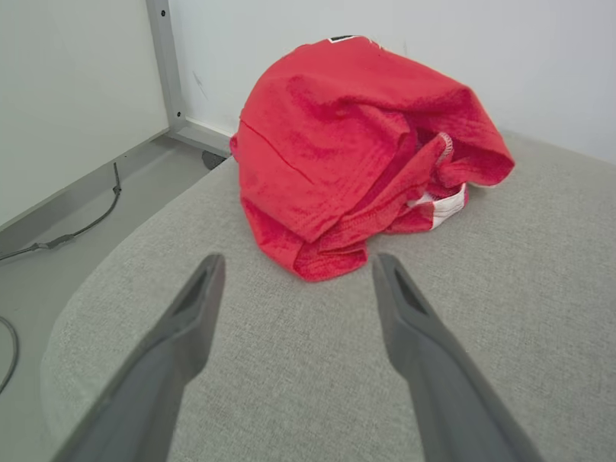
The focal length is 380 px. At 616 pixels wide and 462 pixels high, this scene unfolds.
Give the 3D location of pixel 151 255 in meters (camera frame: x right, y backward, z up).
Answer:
(-0.117, -0.274, -0.019)

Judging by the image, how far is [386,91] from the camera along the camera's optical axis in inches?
10.76

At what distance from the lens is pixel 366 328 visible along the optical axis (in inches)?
9.13

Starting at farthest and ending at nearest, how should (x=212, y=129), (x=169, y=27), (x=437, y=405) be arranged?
(x=212, y=129) > (x=169, y=27) > (x=437, y=405)

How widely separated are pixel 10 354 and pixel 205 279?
2.860 ft

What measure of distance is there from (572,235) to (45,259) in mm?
999

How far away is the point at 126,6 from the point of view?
0.68 metres

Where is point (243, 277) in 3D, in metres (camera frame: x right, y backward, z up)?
(-0.045, -0.256, -0.032)

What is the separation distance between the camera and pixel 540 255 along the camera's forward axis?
27.8 cm

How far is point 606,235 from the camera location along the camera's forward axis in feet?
0.98

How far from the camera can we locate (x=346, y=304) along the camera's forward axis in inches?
9.55

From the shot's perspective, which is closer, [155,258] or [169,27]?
[155,258]

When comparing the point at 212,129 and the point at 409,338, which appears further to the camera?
the point at 212,129

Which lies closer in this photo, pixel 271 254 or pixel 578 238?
pixel 271 254

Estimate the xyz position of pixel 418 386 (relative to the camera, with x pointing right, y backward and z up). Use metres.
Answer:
(0.022, -0.076, -0.031)

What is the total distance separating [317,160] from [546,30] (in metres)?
0.47

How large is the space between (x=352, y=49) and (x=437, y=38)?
358 millimetres

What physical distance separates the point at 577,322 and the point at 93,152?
83.3 cm

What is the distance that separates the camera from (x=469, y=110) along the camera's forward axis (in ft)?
0.91

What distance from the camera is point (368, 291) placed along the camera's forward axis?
0.818 feet

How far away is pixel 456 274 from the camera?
26.1 cm

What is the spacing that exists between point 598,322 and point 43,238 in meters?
1.02

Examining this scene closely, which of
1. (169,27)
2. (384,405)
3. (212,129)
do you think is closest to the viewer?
(384,405)
